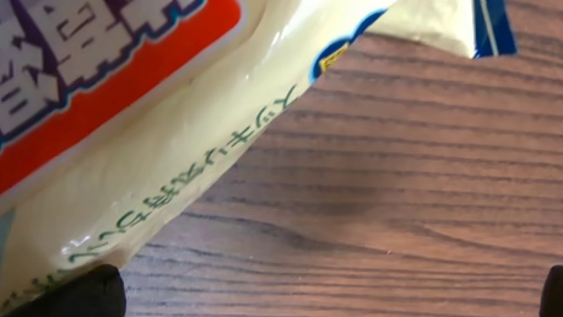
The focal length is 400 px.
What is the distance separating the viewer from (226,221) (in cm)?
14.1

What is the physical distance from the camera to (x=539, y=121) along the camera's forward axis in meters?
0.158

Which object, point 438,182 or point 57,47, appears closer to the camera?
point 57,47

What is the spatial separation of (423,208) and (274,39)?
0.380 feet

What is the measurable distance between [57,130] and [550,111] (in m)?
0.176

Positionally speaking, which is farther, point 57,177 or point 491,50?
point 491,50

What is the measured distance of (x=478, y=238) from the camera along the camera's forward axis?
17.6 cm

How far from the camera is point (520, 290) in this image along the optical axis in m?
0.199

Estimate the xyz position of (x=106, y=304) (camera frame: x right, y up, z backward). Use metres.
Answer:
(-0.036, -0.030, -0.087)

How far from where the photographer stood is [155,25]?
7.1 centimetres

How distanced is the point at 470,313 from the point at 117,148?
0.191m

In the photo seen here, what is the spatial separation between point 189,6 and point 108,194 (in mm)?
38

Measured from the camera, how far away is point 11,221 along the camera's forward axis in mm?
77

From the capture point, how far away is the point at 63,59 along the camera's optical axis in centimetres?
7.3

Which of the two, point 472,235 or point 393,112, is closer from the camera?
point 393,112

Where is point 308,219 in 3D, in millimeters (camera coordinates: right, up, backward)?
(10, -22, -149)

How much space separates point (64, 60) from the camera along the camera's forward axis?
7.3cm

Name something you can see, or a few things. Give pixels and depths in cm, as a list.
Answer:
- glossy cream pouch [115,109]: 7.5 cm
